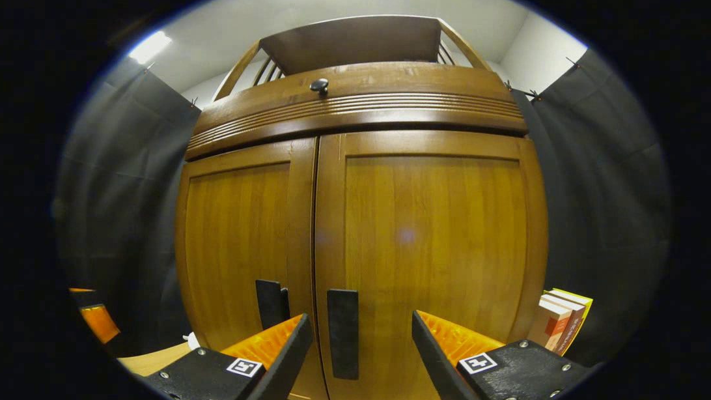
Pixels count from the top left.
> Work out how far the surface at (249,289) is from the camera's viewpoint. Use cm. Roughly is fine.
22 cm.
> Next: the surface at (203,232) or the surface at (495,335), which is closer to the camera?
The surface at (495,335).
> Estimate the distance from the camera to the surface at (522,206). Use cm. Roughly is fine.
17 cm.
> I'd like to know which is nearer the camera: the surface at (501,253) or the surface at (312,306).
The surface at (501,253).
> What's the distance to the surface at (258,291) from the camera position, in cm? Roughly is fine.
18 cm.
> What is the true 3D distance from the surface at (501,253) to the surface at (312,306), in cm? Roughly is fine.
22 cm.
